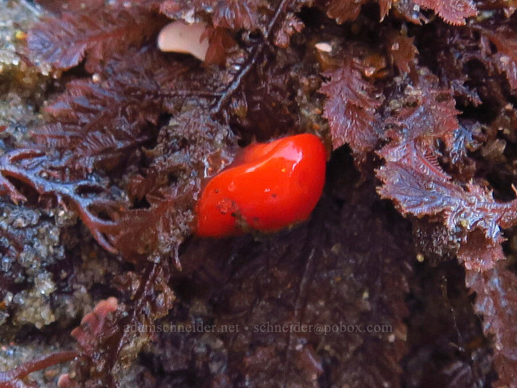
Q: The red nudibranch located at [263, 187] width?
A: about 0.008 m
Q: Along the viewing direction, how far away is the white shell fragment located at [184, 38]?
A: about 0.063 m
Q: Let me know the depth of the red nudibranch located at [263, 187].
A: about 0.059 m
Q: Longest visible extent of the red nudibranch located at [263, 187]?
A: about 0.014 m
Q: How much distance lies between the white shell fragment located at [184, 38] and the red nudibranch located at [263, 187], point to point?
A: about 0.017 m
